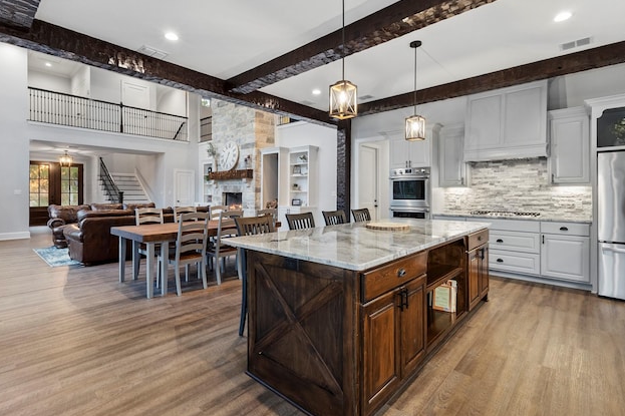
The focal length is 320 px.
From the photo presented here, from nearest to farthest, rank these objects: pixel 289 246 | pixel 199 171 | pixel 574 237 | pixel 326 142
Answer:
1. pixel 289 246
2. pixel 574 237
3. pixel 326 142
4. pixel 199 171

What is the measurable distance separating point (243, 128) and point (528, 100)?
7311 millimetres

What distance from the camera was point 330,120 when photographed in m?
6.57

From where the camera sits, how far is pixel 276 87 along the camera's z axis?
5172 mm

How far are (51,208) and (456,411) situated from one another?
9744 millimetres

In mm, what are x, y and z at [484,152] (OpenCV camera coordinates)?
(2582, -832, 4843)

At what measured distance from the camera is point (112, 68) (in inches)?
146

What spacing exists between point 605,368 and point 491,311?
113 cm

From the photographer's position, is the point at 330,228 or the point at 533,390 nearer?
the point at 533,390

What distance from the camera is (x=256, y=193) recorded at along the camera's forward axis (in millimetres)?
9240

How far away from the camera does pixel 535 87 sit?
173 inches

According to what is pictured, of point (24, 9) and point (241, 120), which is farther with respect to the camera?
point (241, 120)

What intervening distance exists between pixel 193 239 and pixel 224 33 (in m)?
2.43

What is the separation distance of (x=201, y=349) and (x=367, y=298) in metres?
1.65

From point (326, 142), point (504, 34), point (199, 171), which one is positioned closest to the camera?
point (504, 34)

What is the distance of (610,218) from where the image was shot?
3.77m

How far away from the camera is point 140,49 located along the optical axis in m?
3.72

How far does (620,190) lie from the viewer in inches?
145

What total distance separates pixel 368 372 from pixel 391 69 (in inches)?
158

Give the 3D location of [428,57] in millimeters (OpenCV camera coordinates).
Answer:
(1463, -1893, 4034)

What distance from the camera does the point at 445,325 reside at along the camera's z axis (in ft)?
8.93

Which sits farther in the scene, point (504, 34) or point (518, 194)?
point (518, 194)

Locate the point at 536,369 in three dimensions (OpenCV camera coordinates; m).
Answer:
(1.58, 1.14, 2.29)
